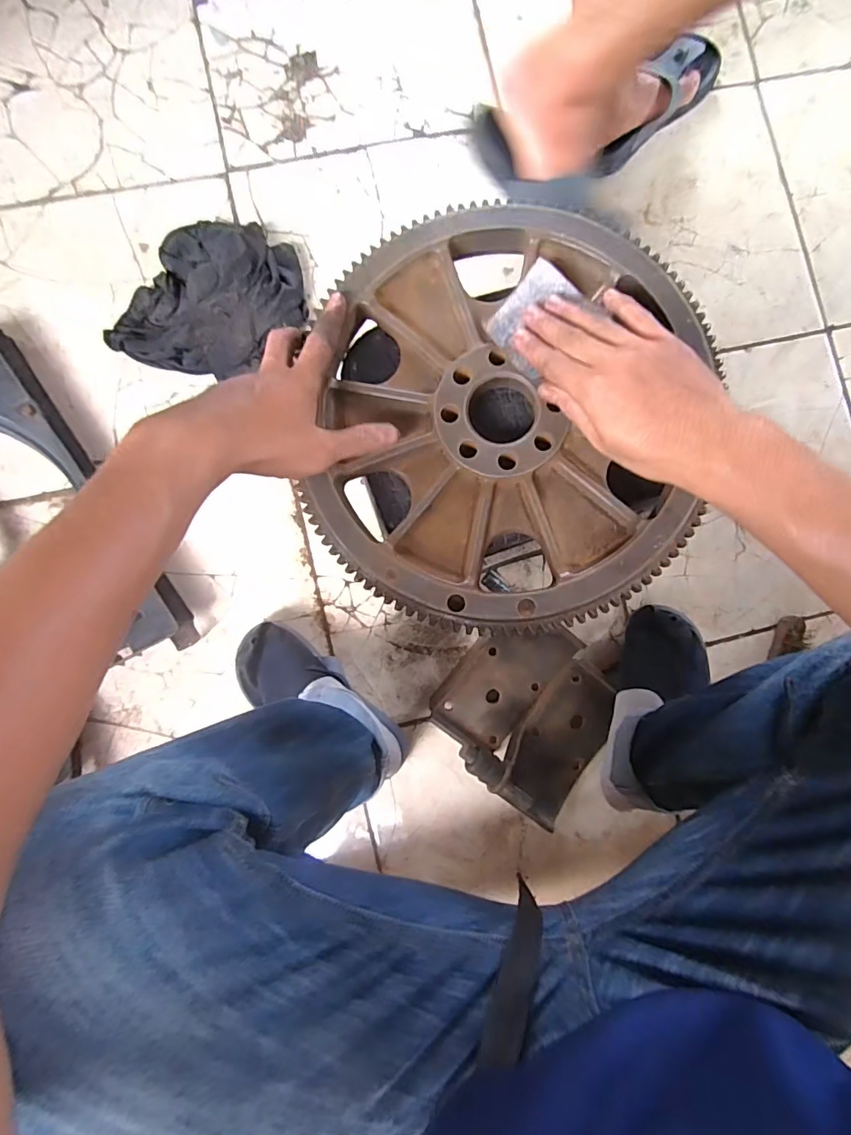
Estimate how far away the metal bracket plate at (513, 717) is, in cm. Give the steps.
Opposite edges: (548, 629), (548, 831)
Actual size ≈ 26.2 cm
Size in the image = 831 - 629 = 202 px
Focal length ≈ 490 px
Depth = focal length · actual size / size in the image = 490 · 26.2 / 202 = 63.6 cm
